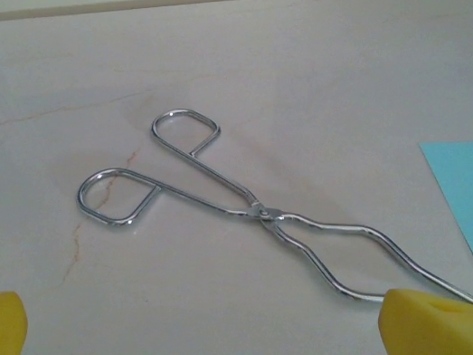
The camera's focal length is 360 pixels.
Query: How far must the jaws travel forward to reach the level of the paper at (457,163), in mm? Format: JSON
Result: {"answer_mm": 120}
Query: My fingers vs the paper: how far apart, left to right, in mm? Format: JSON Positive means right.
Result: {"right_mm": 150}
